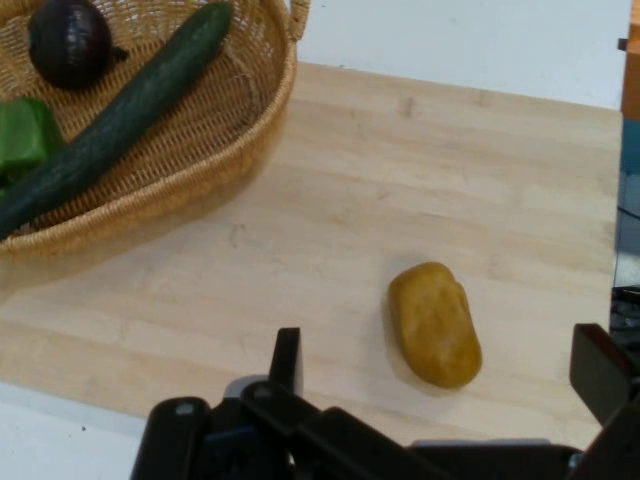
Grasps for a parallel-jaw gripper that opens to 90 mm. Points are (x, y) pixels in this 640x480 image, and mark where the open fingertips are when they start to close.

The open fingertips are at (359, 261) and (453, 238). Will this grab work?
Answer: No

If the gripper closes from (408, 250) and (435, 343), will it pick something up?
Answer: No

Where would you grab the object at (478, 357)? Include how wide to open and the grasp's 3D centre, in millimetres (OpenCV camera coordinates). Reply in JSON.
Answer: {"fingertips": [[380, 341], [480, 320]], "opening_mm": 77, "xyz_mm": [83, 69, 455]}

